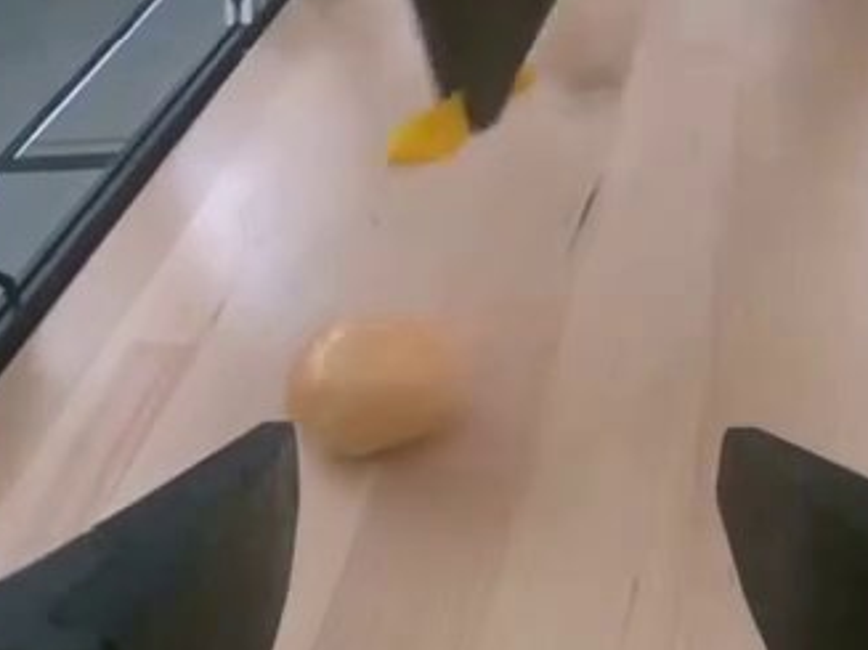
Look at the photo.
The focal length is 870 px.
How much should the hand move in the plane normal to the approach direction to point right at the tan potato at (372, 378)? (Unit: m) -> left by 0.028 m / down by 0.048 m
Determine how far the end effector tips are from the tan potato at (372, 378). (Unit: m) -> 0.158 m
